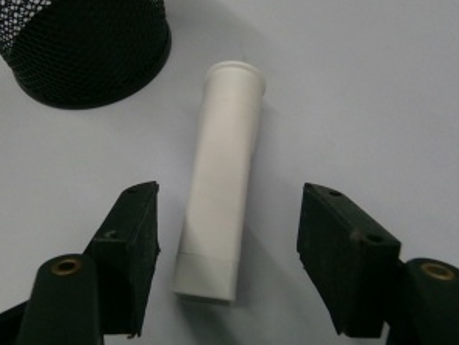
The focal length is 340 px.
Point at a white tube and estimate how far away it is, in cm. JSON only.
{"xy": [214, 225], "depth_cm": 10.7}
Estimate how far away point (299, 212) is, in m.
0.13
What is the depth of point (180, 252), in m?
0.10
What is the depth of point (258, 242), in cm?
12.5
